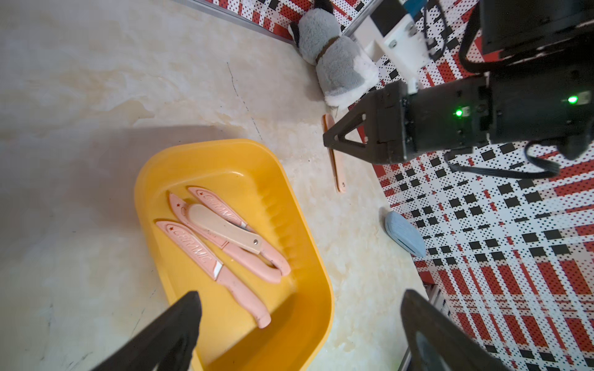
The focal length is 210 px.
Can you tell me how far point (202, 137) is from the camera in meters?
0.294

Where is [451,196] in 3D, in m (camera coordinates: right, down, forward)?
(0.393, 0.032, 0.538)

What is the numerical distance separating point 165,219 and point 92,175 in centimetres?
7.7

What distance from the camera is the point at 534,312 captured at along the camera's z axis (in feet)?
1.534

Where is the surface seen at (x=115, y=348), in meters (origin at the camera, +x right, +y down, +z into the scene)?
(-0.158, 0.133, 0.178)

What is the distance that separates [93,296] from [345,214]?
379 mm

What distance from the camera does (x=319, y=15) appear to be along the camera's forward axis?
0.482 metres

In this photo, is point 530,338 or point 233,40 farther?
point 530,338

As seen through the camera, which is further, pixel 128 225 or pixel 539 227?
pixel 539 227

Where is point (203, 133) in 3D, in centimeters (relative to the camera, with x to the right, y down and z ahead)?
(-13.7, -6.6, 29.7)

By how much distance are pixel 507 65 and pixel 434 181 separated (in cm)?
45.8

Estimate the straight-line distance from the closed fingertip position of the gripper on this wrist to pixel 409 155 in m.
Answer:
0.154

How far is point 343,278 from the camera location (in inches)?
14.81

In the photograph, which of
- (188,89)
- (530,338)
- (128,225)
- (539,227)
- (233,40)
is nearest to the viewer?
(128,225)

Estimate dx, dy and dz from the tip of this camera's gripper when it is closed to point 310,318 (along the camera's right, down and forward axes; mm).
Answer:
(14, 114, 174)

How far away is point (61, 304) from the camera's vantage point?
0.549ft

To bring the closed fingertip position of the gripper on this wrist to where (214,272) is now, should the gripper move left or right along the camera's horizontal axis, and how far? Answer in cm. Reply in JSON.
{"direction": "left", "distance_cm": 10.0}

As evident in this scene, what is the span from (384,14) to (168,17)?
32.1cm

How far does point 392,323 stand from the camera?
1.369 feet

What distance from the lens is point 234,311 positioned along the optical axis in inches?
9.76

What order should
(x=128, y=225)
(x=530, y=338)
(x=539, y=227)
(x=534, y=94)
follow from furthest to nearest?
(x=530, y=338)
(x=539, y=227)
(x=128, y=225)
(x=534, y=94)

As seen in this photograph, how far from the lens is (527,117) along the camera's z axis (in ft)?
0.484

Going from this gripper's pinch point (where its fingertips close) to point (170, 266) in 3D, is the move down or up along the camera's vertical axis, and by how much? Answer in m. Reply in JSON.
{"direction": "down", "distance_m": 0.033}

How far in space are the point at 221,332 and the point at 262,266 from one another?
3.08 inches

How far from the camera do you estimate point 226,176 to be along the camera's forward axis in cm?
29.8

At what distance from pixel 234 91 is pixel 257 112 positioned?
4.9 centimetres

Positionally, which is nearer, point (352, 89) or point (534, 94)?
point (534, 94)
